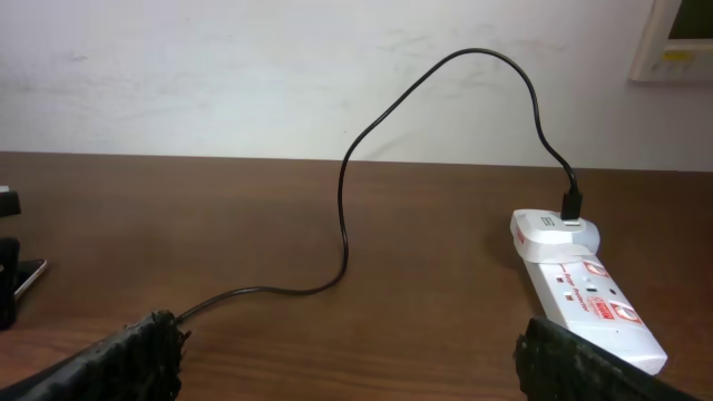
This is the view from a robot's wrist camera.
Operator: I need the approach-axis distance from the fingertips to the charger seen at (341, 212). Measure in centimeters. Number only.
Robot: 35.8
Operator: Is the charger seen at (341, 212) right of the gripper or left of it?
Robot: left
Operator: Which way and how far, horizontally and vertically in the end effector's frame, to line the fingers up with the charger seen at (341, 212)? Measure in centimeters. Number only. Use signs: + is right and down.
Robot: [-1.8, 14.4]
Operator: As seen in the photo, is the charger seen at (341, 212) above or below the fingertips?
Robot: above
